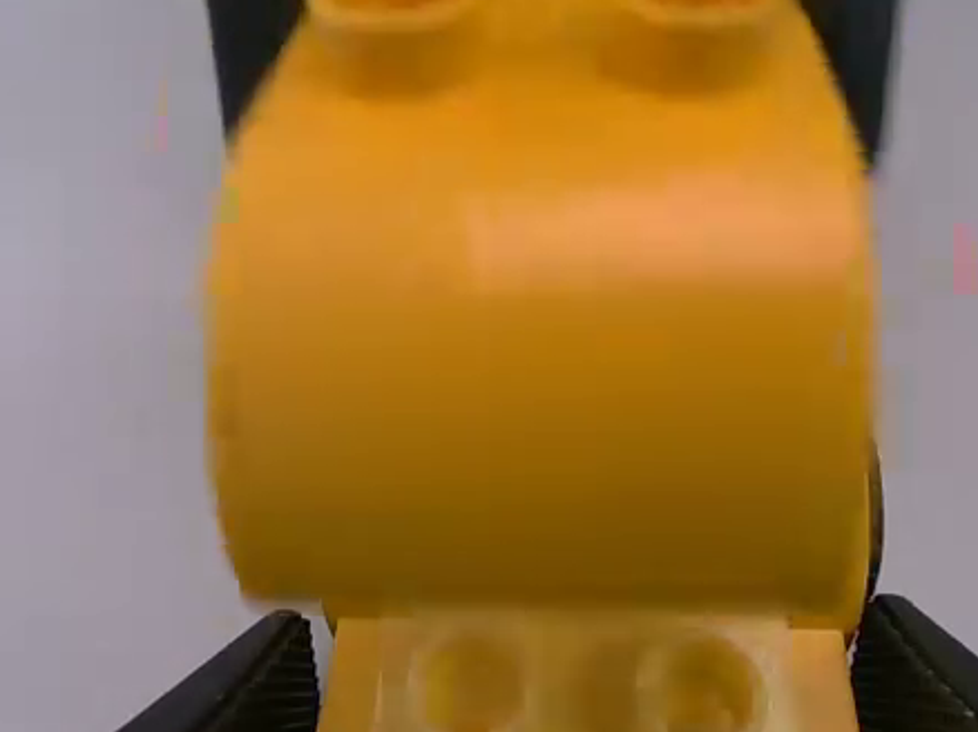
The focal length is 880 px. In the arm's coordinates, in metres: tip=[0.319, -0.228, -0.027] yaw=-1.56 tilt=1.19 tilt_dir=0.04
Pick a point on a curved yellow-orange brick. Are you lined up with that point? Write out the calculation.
Curved yellow-orange brick: at (543, 333)
Spot straight below the gripper: (584, 654)
Gap right in the picture ≈ 0.003 m
Gap up in the picture ≈ -0.010 m (measured in the arm's xy plane; from this camera angle, the point appears above the landing spot)
Picture right, in the arm's axes = (cos(yaw), sin(yaw)) = (cos(-1.56), sin(-1.56)) = (0.011, -1.000)
Picture up, in the arm's axes = (-sin(yaw), cos(yaw)) = (1.000, 0.011)
Move = gap right × picture right + gap up × picture up = 0.003 × (0.011, -1.000) + (-0.010) × (1.000, 0.011) = (-0.010, -0.003) m
New position = tip + move = (0.319, -0.228) + (-0.010, -0.003) = (0.309, -0.231) m
Distance to move = √((-0.010)² + (-0.003)²) = 0.010 m
Lined up (within 0.02 m)? 0.010 < 0.02, so yes
